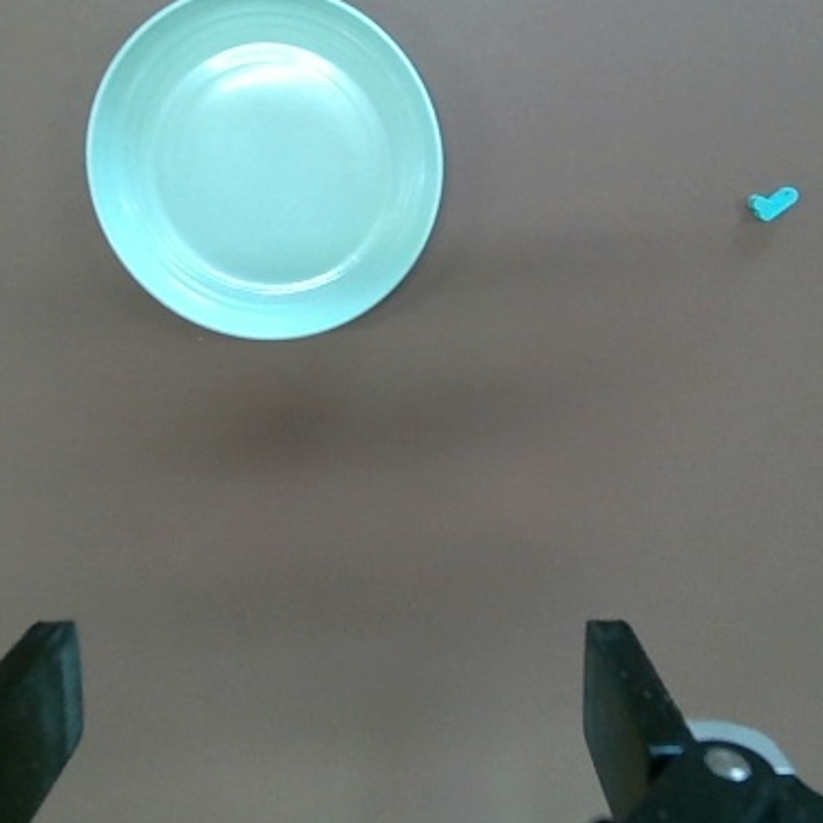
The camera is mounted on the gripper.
- What lateral correction lines the TCP up with the pale green plate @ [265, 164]? Tell me briefly.
- About 6.1 cm left, I think.
- In the image, to point at the pale green plate, up or down for the end effector? Tell me briefly.
- Needs to go up.
- How far forward until the jaws are level with the pale green plate? Tell me briefly.
- Something like 34.0 cm.
